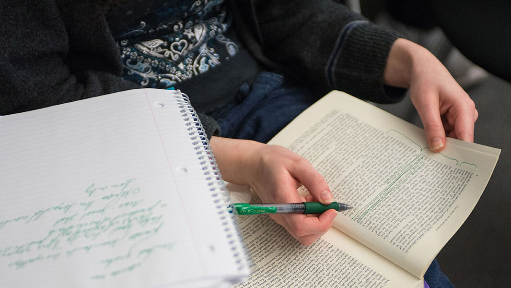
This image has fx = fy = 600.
1. Quick check: the book page near (390,177) wider than 30 cm? True or false?
False.
2. How wide is the green pen near (288,208) where the fingers would close on it? No need to be exact.
1 cm.
3. To pick up the pen grip, how wide is it across? No need to be exact.
1 cm.
4. What distance is the metal spiral binding from the camera at? No need to be exact.
50 cm.
5. In the real world, how long is the book page near (390,177)? No need to be exact.
22 cm.
6. What's the distance from my viewpoint to the pen grip? No need to be exact.
61 cm.
